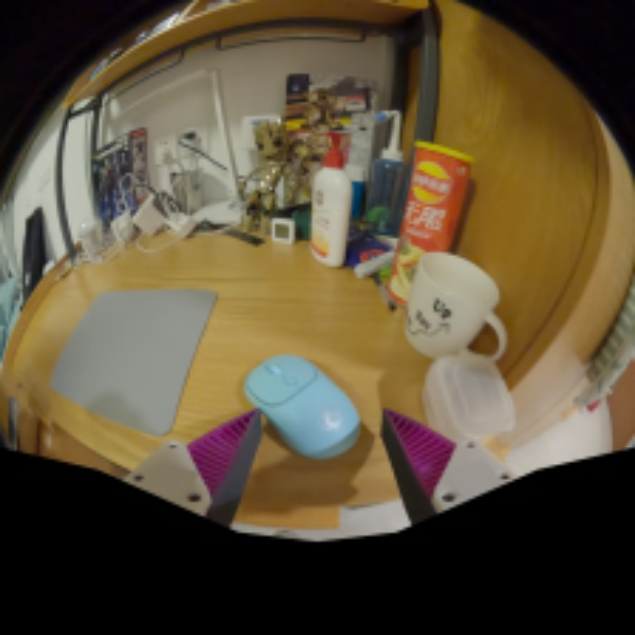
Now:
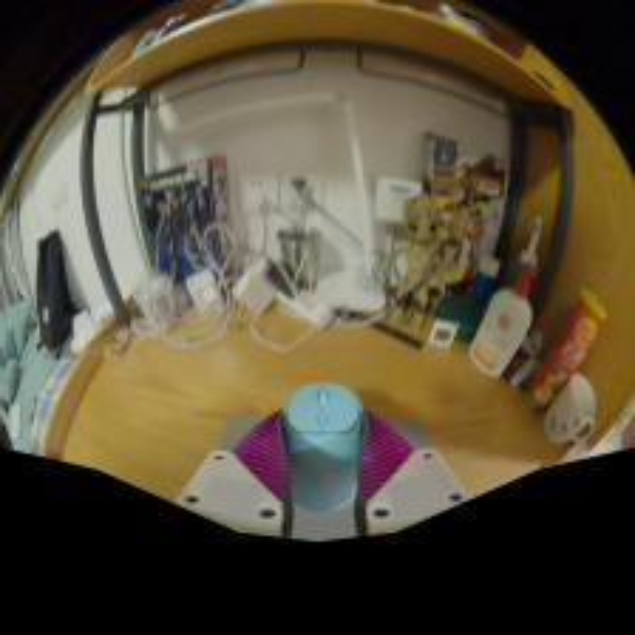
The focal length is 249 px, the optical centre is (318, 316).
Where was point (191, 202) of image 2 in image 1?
[118, 163]
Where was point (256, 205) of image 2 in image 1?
[162, 158]
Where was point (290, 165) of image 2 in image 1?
[184, 125]
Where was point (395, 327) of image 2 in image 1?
[246, 232]
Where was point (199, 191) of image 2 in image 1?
[123, 154]
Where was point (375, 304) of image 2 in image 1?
[236, 217]
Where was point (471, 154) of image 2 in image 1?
[327, 80]
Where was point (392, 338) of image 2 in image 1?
[238, 239]
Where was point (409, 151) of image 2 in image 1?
[276, 93]
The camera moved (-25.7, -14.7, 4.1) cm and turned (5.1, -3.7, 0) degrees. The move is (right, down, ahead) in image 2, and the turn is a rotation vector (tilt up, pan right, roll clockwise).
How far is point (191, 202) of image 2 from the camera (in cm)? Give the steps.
In image 1: (118, 163)
Lens distortion: too large to triangulate
Estimated depth ≈ 40.8 cm
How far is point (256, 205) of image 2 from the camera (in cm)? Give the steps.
In image 1: (162, 158)
Lens distortion: too large to triangulate
Estimated depth ≈ 48.3 cm
